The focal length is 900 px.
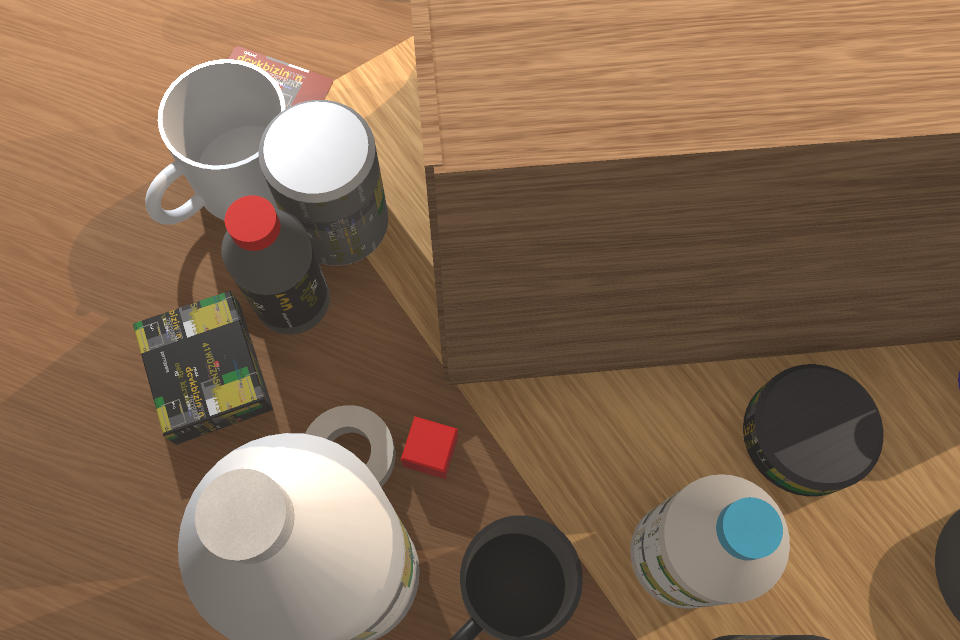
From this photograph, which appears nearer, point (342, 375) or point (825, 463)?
point (825, 463)

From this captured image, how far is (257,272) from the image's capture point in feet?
1.81

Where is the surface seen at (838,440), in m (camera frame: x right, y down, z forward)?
(0.234, 0.079, 0.590)

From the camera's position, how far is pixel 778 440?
23.20 inches

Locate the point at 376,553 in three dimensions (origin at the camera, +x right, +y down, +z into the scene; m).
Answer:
(-0.042, 0.094, 0.364)

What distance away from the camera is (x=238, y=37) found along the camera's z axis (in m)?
0.73

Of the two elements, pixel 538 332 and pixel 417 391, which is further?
pixel 417 391

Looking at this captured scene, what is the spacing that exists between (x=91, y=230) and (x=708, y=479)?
475mm

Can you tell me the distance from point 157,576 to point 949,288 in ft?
1.73

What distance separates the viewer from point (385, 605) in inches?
16.99

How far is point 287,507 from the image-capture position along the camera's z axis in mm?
304

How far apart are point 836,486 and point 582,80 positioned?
356mm

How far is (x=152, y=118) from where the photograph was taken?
27.71 inches

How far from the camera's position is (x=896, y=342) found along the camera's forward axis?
0.64 metres

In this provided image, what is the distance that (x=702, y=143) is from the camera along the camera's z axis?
350 millimetres

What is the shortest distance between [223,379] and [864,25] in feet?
1.43
